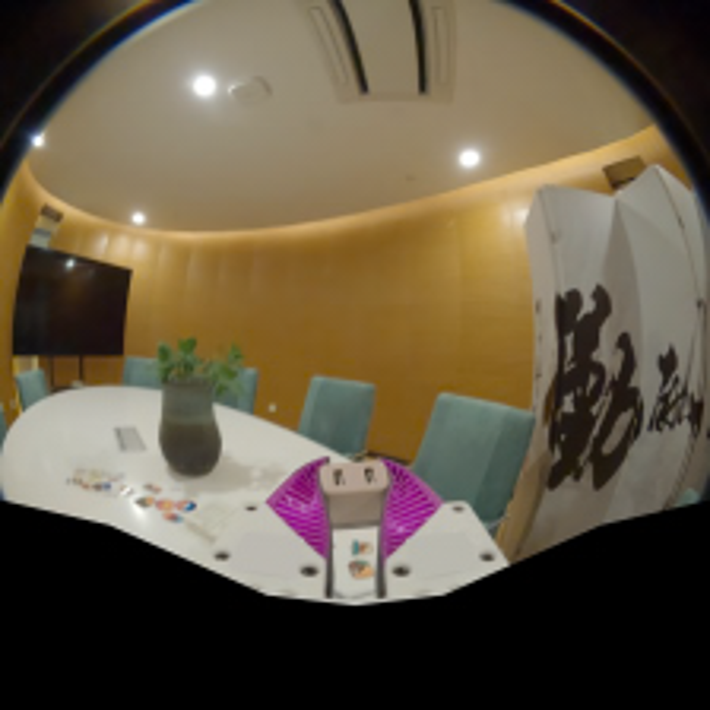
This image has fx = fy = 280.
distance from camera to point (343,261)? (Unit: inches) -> 124.0in.
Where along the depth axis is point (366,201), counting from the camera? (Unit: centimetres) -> 257.6cm.
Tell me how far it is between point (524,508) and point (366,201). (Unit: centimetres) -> 289.6cm.
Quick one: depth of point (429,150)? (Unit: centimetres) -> 165.0cm.
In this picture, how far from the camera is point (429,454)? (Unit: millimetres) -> 1074mm.
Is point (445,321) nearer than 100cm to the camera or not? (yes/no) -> No.
